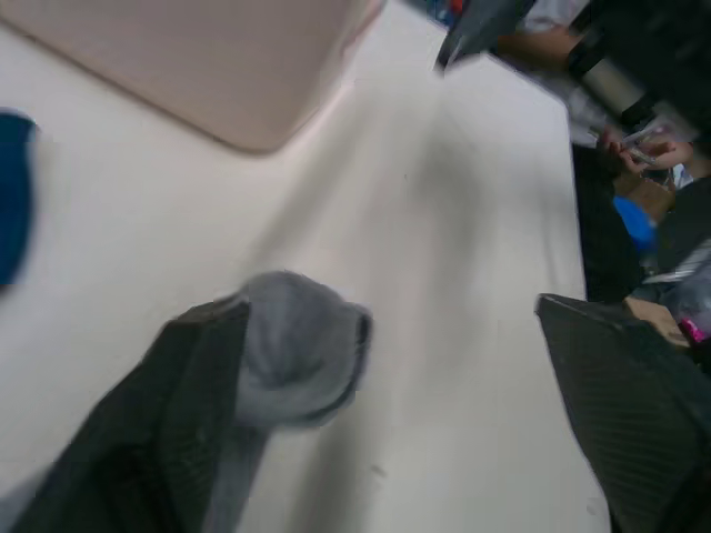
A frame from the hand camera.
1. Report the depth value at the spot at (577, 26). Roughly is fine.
16 cm.
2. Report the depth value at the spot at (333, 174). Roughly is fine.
25 cm.
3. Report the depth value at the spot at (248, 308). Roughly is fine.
10 cm.
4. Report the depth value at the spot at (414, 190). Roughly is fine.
27 cm.
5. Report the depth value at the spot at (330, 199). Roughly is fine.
23 cm.
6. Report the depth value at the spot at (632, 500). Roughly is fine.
7 cm.
